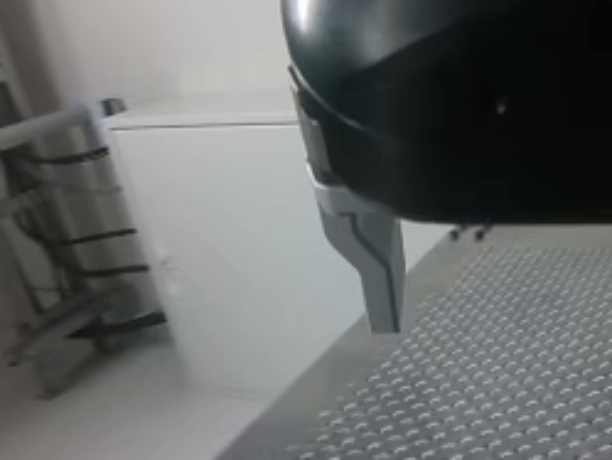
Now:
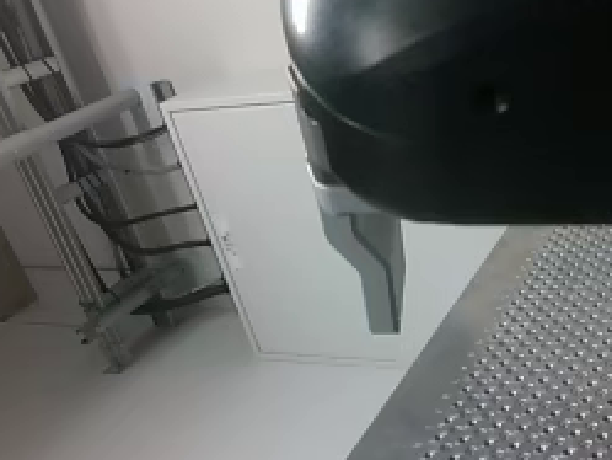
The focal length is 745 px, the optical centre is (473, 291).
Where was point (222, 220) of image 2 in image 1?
[163, 245]
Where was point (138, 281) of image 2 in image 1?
[78, 304]
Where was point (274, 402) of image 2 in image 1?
[205, 439]
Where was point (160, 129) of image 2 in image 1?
[107, 147]
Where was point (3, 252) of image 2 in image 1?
out of view
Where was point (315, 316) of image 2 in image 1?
[255, 349]
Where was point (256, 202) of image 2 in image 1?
[196, 226]
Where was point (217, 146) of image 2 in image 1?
[158, 165]
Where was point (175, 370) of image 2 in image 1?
[108, 399]
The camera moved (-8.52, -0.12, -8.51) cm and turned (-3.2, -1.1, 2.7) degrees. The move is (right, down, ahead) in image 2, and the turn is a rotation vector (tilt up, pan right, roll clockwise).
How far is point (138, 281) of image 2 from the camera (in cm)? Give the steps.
Match in image 1: (78, 304)
Lens distortion: small
Without the rotation = (78, 304) rotated by (3.2, 1.1, -2.7) degrees = (96, 281)
Shift in x = 96 - 138 = -42 px
Pixels from centre = 96 - 473 = -377 px
Depth = (focal length * move right - pixels from centre * move ahead) / shift = (745 * (-8.52) - (-377) * (-8.51)) / (-42) = (-6347.4 - 3208.27) / (-42) = -9555.67 / (-42) = 227.5 cm
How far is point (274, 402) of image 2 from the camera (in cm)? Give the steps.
Match in image 1: (205, 439)
Lens distortion: small
Without the rotation = (205, 439) rotated by (3.2, 1.1, -2.7) degrees = (230, 407)
Shift in x = 230 - 274 = -44 px
Pixels from centre = 230 - 473 = -243 px
Depth = (focal length * move right - pixels from centre * move ahead) / shift = (745 * (-8.52) - (-243) * (-8.51)) / (-44) = (-6347.4 - 2067.93) / (-44) = -8415.33 / (-44) = 191.3 cm
